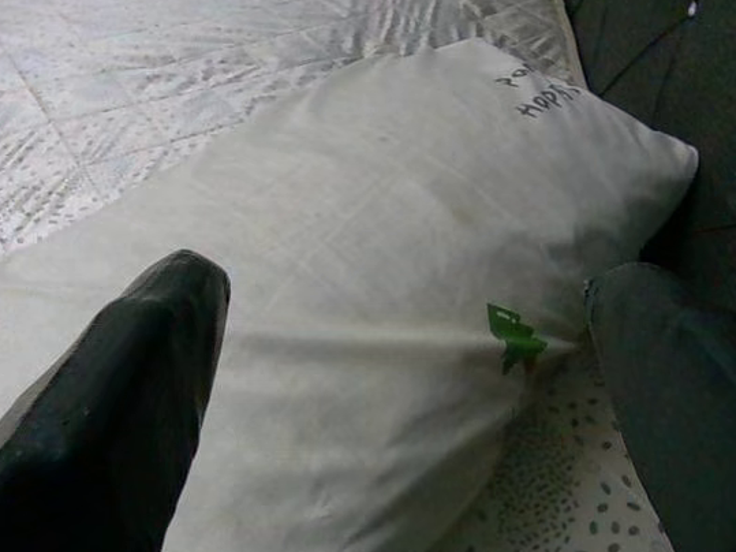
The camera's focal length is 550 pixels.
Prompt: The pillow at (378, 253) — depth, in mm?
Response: Estimated at 329mm.

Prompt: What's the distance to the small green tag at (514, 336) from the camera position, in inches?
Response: Depth: 13.2in.

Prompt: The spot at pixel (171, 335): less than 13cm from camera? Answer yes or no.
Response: Yes.

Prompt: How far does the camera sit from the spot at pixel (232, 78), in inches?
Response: Close to 30.1in.

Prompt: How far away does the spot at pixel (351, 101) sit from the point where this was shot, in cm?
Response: I'd say 46.7cm.

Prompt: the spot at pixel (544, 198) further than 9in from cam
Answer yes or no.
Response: Yes.

